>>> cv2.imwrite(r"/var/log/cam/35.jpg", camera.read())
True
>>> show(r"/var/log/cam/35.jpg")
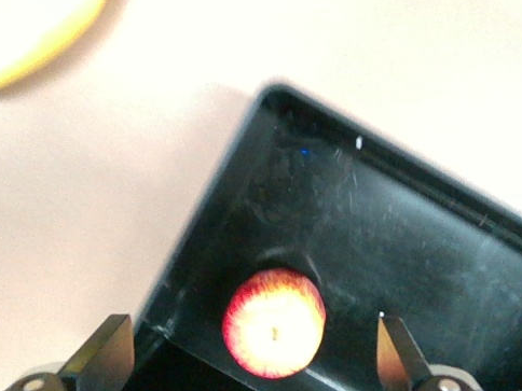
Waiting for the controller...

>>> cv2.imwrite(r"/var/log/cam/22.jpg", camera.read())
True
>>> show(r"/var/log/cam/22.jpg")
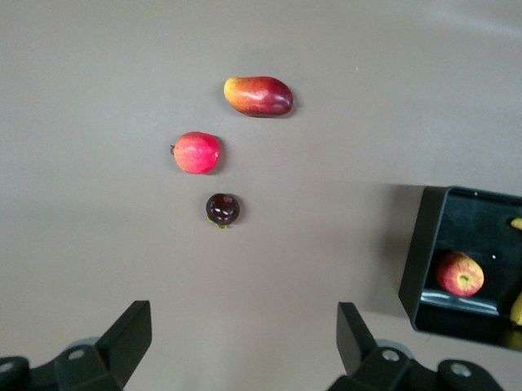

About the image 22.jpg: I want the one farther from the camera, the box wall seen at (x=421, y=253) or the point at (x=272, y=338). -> The point at (x=272, y=338) sits farther back.
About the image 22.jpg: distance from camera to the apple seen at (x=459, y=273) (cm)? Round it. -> It's 52 cm away.
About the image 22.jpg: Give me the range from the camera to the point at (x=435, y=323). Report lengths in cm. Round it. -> The depth is 53 cm.
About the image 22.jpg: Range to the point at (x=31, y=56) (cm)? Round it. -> Close to 61 cm.
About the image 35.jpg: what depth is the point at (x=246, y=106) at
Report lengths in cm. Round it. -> The point at (x=246, y=106) sits about 33 cm away.
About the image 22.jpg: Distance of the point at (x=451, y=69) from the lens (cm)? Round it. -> I'd say 54 cm.
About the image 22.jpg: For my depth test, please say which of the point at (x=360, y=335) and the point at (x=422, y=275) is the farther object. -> I think the point at (x=422, y=275).
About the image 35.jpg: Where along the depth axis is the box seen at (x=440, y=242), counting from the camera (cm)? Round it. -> Roughly 32 cm.
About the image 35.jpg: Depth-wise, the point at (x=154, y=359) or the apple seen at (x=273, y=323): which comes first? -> The apple seen at (x=273, y=323).
